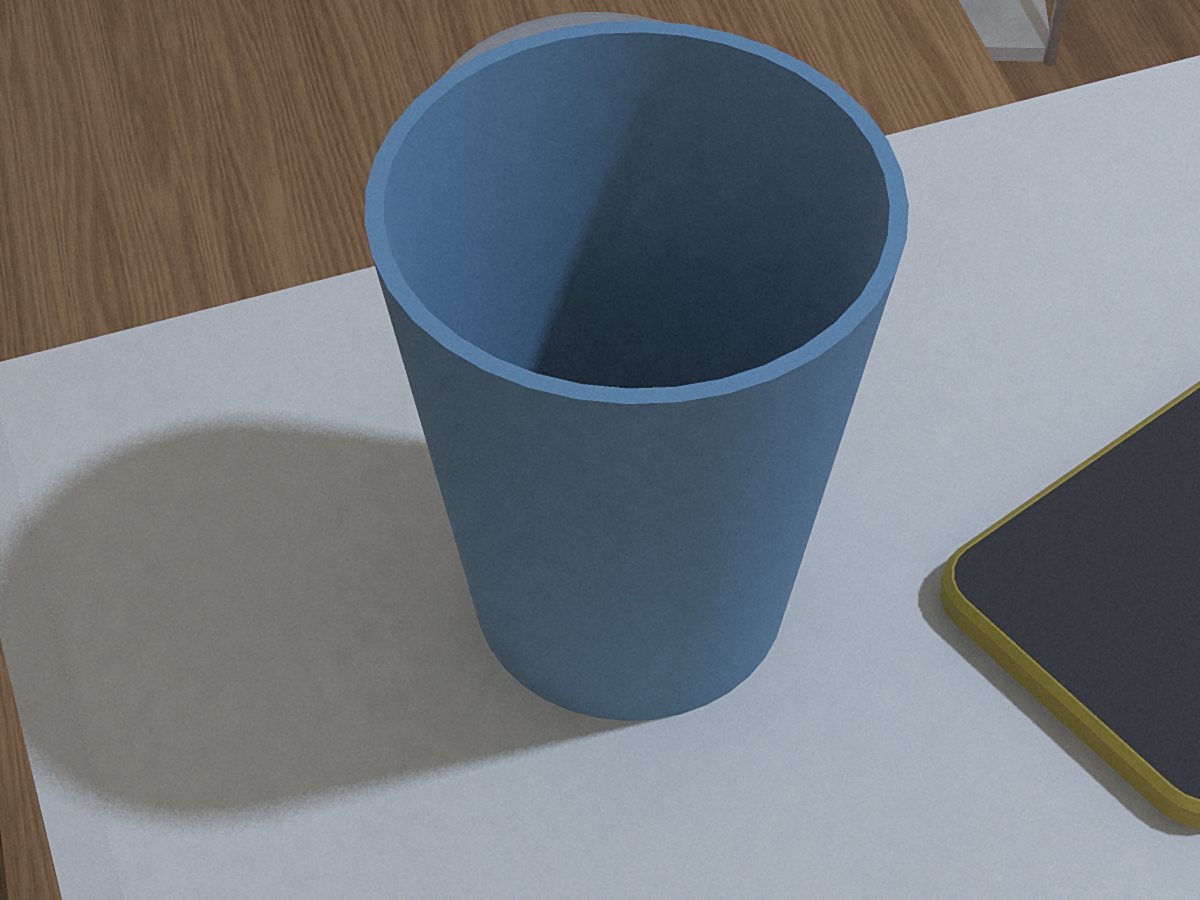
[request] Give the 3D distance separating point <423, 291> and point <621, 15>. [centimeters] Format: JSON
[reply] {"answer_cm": 90.8}
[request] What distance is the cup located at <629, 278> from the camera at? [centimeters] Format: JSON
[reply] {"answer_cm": 42.3}
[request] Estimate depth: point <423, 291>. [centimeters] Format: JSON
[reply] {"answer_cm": 38.7}
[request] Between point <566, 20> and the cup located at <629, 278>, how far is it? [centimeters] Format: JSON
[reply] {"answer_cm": 86.9}
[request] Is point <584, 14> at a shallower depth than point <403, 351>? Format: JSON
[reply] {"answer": false}
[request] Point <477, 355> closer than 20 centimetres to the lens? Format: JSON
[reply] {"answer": false}
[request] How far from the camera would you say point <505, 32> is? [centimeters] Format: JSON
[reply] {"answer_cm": 125.9}
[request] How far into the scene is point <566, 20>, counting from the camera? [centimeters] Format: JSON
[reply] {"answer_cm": 126.7}
